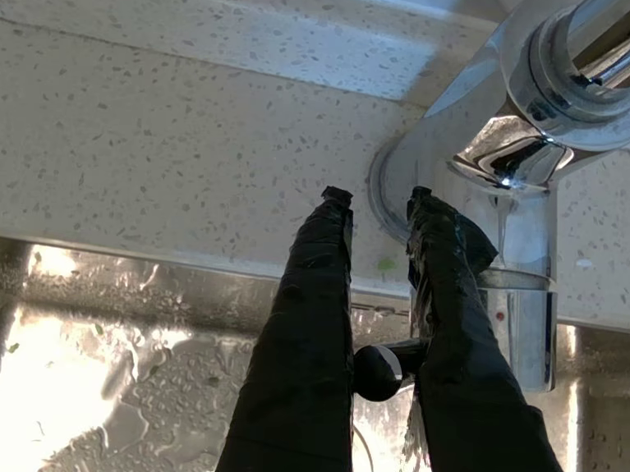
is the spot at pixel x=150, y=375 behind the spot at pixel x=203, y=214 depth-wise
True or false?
true
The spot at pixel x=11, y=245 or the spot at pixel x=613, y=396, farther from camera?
The spot at pixel x=613, y=396.
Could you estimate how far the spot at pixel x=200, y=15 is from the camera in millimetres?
Looks like 199 mm.
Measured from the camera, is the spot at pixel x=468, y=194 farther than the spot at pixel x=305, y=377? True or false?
true
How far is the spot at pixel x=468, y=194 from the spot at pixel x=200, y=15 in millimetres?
120 mm
